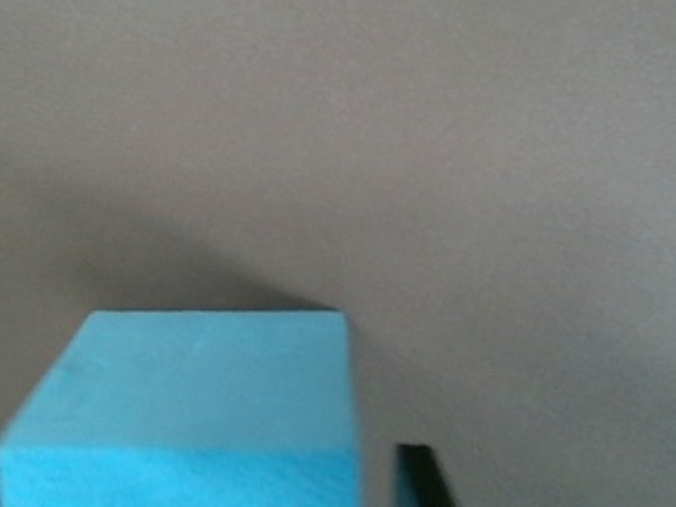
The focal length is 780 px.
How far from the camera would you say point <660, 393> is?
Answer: 19.1 centimetres
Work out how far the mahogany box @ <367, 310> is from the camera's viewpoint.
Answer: I can't see the mahogany box here.
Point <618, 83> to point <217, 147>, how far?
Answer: 8.8 centimetres
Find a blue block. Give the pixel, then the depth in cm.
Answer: <175, 489>, 12.2 centimetres
